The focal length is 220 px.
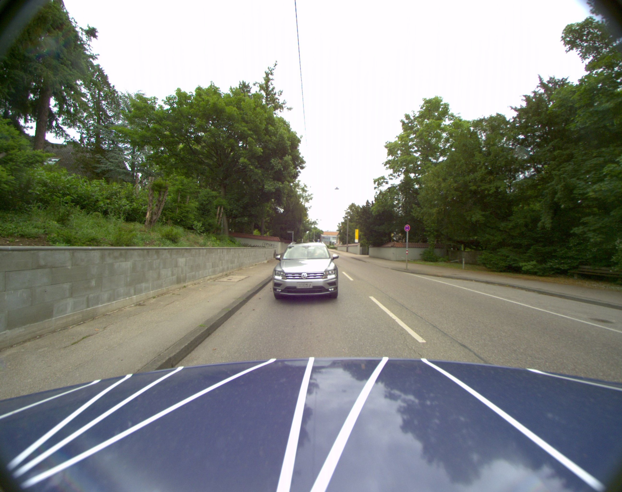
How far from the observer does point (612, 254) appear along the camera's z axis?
9.49m

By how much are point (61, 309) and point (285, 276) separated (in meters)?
3.92

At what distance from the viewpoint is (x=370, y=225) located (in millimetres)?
26526

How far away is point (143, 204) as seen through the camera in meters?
9.82

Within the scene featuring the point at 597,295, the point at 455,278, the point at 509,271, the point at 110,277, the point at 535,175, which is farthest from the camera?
the point at 509,271

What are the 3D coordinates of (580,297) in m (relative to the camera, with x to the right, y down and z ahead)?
(9.05, 1.66, 7.38)

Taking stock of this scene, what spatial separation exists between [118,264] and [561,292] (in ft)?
44.9

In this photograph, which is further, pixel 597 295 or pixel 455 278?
pixel 455 278

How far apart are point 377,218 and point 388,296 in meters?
19.5

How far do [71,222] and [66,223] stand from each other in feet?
1.17

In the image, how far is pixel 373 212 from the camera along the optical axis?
2535cm

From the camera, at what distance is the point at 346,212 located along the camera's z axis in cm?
6310

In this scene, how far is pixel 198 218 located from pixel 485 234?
1797 cm

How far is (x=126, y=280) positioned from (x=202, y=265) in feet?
10.4

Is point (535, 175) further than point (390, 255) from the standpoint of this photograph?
No

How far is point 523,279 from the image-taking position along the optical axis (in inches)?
436

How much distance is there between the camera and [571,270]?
1247cm

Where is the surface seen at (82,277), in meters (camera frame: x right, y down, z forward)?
(-3.89, 0.49, 3.70)

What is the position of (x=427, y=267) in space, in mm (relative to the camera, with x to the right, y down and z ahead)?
(9183, 1481, 17432)

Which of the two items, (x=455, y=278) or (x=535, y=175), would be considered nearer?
(x=455, y=278)

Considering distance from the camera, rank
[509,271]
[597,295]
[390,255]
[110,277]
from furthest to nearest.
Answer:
[390,255]
[509,271]
[597,295]
[110,277]

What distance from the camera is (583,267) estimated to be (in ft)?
35.2

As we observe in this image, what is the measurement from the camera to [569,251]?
11400 millimetres
